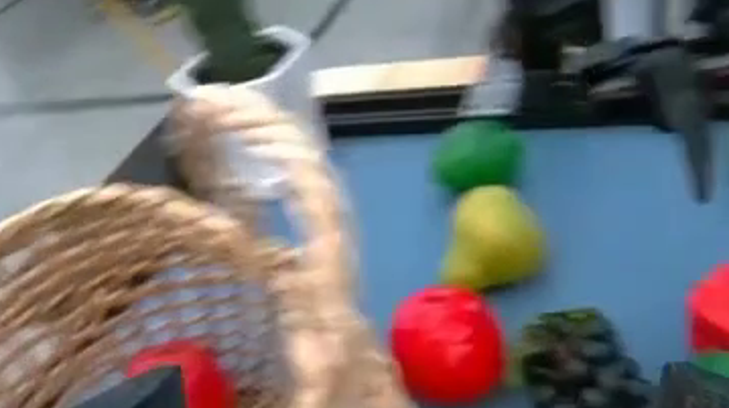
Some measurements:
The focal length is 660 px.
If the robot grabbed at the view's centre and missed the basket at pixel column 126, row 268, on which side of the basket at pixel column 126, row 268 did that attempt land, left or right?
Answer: right
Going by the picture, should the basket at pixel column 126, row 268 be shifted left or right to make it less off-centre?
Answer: right
